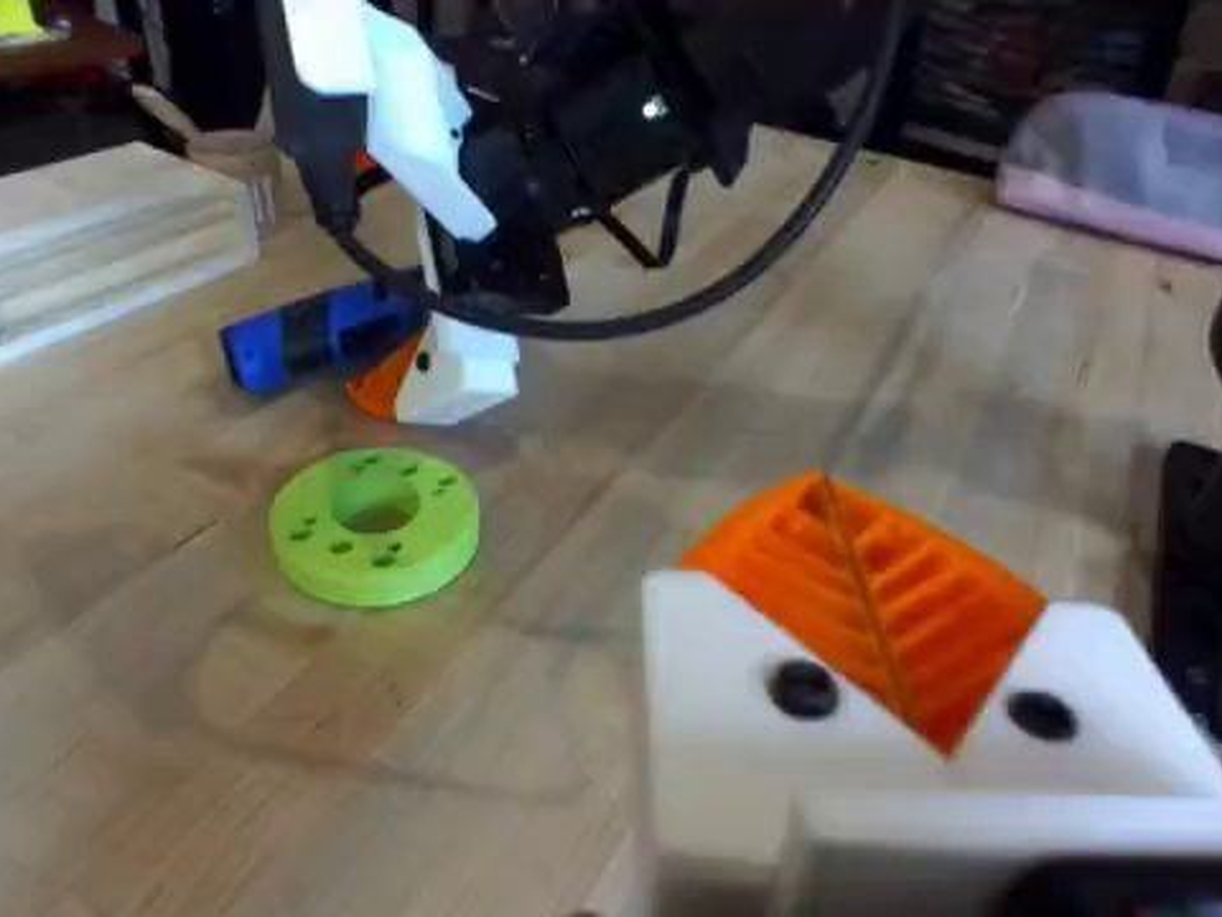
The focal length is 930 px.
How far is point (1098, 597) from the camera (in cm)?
42.5
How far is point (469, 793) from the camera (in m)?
0.323
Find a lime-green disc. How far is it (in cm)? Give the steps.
Pixel: (378, 510)
Edges: (271, 527), (477, 527)
Size in the image = 477 - 271 = 206 px
Actual size ≈ 8.7 cm
Distance from the camera = focal length * actual size / size in the image = 930 * 8.7 / 206 = 39.3 cm
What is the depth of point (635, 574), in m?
0.414
